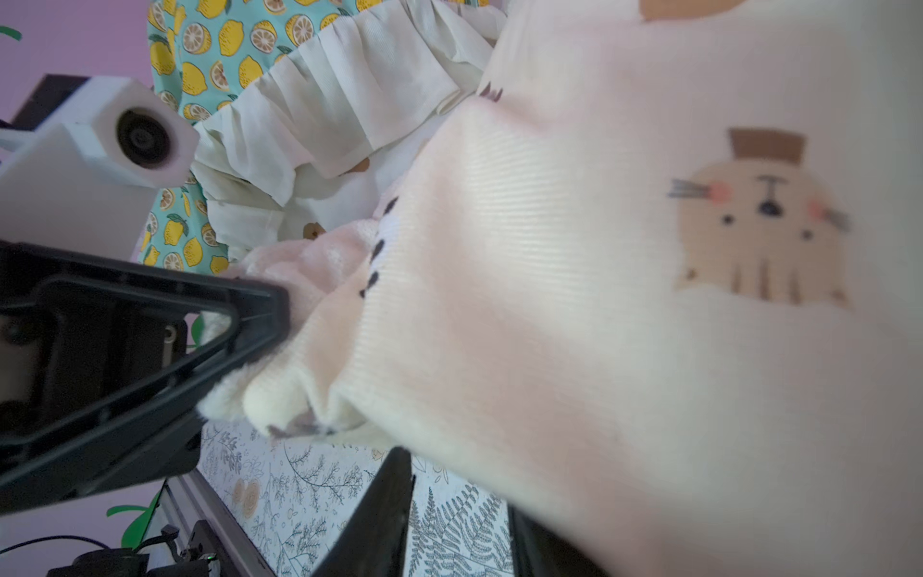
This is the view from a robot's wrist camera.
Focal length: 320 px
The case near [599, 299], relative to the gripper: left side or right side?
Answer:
Right, that's it.
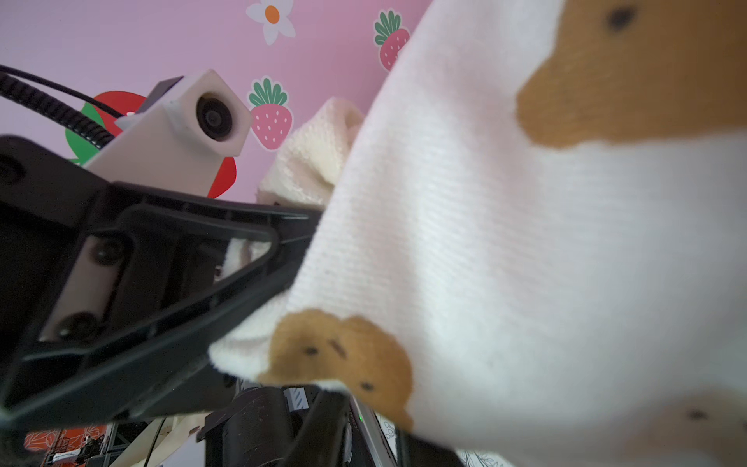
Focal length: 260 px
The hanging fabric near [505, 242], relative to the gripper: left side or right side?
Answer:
Right, that's it.
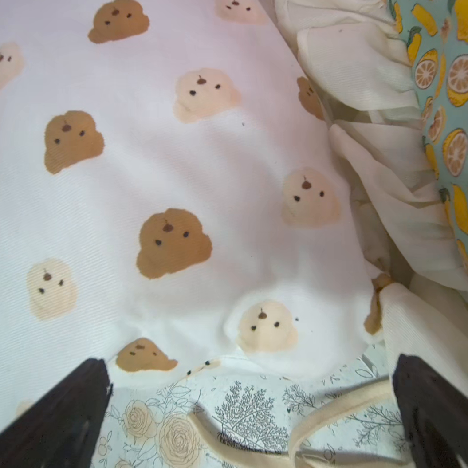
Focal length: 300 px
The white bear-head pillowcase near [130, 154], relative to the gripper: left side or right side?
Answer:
Left, that's it.
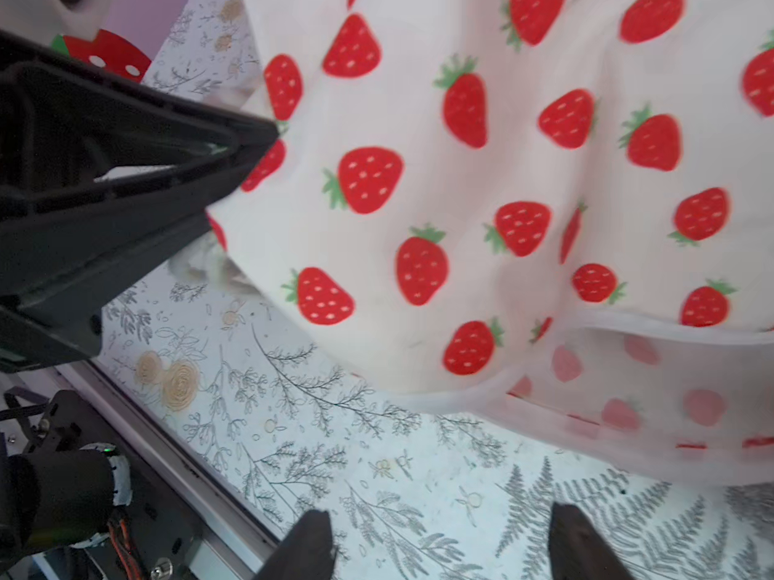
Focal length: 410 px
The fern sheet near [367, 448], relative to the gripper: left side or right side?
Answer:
Left, that's it.
